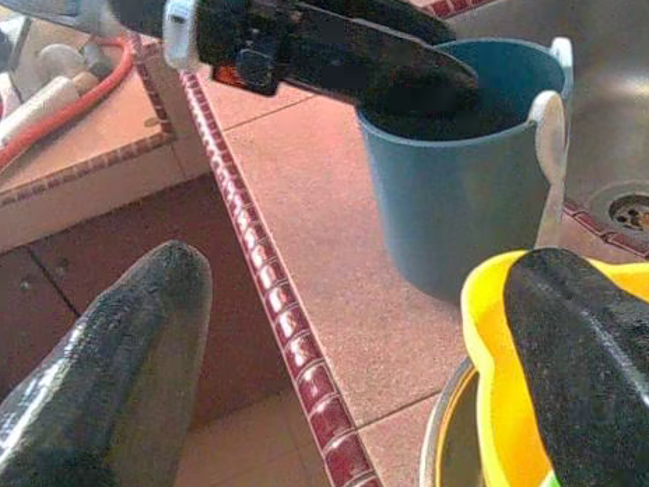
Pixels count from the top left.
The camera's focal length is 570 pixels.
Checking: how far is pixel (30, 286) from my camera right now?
about 80.0 centimetres
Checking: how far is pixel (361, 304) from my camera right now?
about 27.4 centimetres
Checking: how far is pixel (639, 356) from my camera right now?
about 6.6 centimetres
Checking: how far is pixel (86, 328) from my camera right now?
about 6.9 centimetres
